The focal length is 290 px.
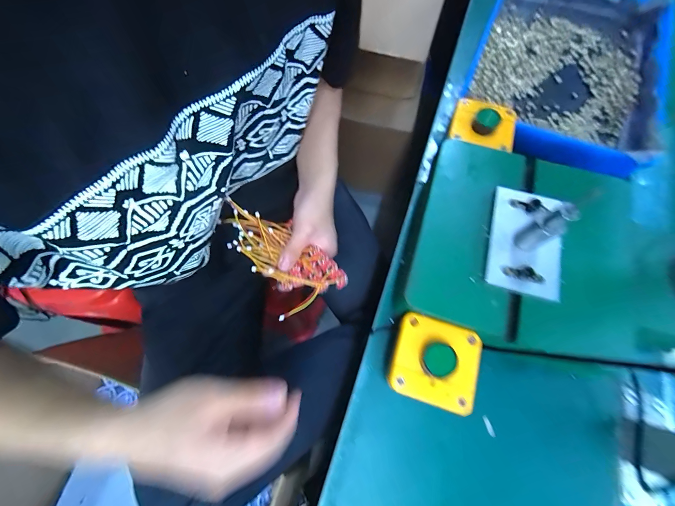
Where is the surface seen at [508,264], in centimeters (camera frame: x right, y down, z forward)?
(15.2, 1.0, 26.2)

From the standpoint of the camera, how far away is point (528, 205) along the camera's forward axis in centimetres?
27.7

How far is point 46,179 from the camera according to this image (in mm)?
190

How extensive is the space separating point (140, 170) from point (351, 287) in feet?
1.172

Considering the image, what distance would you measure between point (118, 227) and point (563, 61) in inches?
23.56

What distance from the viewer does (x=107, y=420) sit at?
243 millimetres

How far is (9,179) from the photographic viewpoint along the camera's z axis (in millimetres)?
177

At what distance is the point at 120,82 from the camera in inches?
6.93

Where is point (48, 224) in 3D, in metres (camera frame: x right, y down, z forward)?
(-0.203, -0.020, 0.206)

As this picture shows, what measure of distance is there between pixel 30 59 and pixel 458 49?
0.519 meters

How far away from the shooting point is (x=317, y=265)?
377 millimetres

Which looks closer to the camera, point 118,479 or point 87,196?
point 87,196

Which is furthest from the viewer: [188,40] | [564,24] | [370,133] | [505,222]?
[370,133]

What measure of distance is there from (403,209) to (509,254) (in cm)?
79.5

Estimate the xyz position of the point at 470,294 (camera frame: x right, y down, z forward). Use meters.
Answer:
(0.120, 0.037, 0.265)

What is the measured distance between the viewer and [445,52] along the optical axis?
2.461ft

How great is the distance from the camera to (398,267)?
34.2cm

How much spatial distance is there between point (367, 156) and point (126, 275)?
3.089ft

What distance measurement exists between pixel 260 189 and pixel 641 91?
0.535 metres

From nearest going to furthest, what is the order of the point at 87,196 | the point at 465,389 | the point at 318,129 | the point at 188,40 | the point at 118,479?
the point at 188,40 < the point at 87,196 < the point at 465,389 < the point at 318,129 < the point at 118,479

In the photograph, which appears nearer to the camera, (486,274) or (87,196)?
(87,196)

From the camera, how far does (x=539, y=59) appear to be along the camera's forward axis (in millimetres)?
423

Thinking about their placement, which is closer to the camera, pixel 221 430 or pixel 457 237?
pixel 221 430
